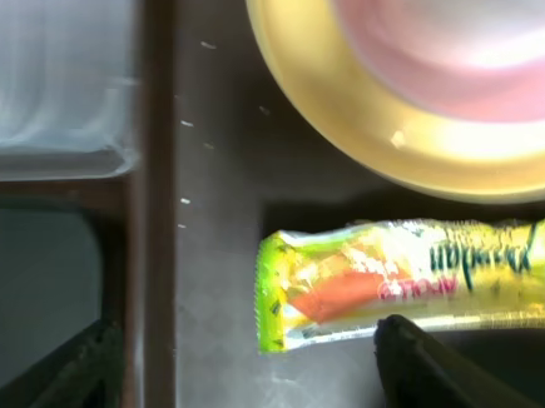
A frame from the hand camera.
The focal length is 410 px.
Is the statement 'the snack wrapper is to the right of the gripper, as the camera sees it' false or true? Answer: true
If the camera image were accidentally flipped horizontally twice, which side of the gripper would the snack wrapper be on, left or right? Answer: right
